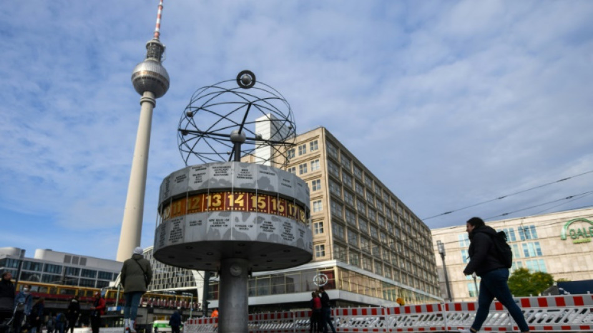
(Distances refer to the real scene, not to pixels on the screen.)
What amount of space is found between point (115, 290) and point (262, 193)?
2942 inches

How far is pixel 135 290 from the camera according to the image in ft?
32.6

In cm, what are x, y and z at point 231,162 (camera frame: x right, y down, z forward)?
(-246, -17, 1488)

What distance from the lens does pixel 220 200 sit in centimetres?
1441

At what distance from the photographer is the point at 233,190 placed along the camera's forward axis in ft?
47.6

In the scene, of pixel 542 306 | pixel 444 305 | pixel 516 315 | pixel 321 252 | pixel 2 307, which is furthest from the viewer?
pixel 321 252

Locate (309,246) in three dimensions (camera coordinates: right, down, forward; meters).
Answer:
(0.52, 3.26, 15.95)

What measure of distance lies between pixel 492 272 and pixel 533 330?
6.96 metres

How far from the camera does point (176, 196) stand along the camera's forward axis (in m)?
15.2

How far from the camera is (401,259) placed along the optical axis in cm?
7062

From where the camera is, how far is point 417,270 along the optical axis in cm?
7875

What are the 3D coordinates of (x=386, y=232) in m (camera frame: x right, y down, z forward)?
(15.42, 11.39, 67.31)

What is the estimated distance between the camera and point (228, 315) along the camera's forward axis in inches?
581

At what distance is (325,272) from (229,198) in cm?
3430

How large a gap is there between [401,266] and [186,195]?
61580 millimetres

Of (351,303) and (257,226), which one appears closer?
(257,226)

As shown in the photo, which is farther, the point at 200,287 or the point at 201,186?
the point at 200,287

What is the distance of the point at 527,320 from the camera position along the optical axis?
468 inches

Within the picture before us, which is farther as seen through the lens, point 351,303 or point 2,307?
point 351,303

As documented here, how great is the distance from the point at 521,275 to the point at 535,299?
63709mm

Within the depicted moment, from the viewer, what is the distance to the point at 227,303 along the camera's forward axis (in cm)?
1498

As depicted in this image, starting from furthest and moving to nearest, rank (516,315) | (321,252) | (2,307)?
1. (321,252)
2. (2,307)
3. (516,315)

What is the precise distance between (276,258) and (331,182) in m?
35.7
